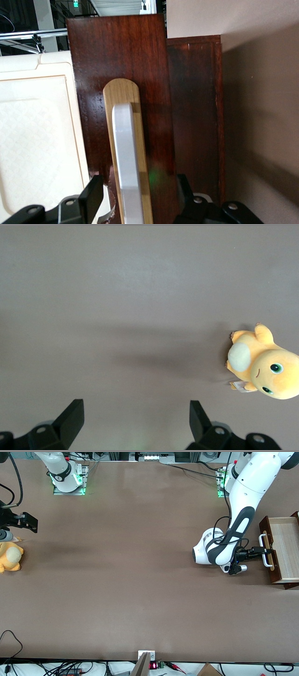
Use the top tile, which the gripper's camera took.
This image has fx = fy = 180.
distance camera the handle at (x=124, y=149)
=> 0.127 m.
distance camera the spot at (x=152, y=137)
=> 0.163 m.
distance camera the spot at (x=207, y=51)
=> 0.277 m.
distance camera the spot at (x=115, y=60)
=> 0.149 m.
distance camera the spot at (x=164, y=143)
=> 0.165 m.
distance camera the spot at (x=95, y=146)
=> 0.160 m.
